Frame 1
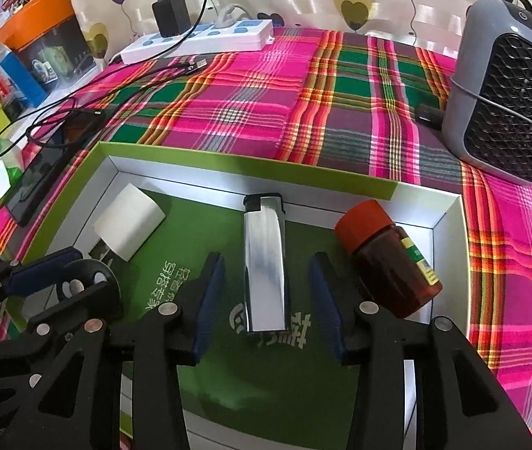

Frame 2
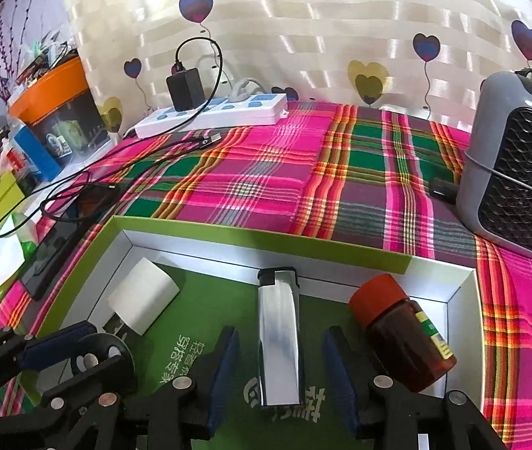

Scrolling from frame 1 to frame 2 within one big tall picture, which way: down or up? up
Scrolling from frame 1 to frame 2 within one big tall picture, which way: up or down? up
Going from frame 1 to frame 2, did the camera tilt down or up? up
